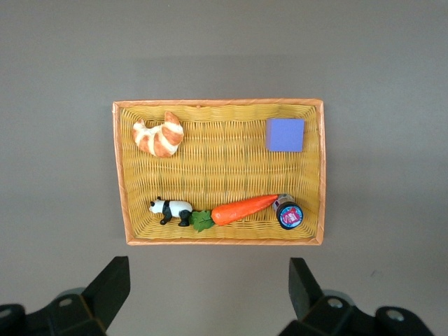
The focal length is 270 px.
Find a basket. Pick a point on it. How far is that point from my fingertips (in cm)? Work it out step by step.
Where the fingertips would meet: at (209, 273), depth ≈ 16.4 cm
Basket: at (221, 164), depth ≈ 57.7 cm
Forward = object depth − fingertip depth = 57.7 − 16.4 = 41.3 cm
Right of the fingertips ≈ 0.0 cm
Down from the fingertips ≈ -7.5 cm
Straight-line distance = √(forward² + right² + down²) = √(41.3² + 0.0² + (-7.5)²) = 42.0 cm
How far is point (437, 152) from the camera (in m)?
0.569
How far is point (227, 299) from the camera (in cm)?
62.4
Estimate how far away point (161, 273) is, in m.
0.618
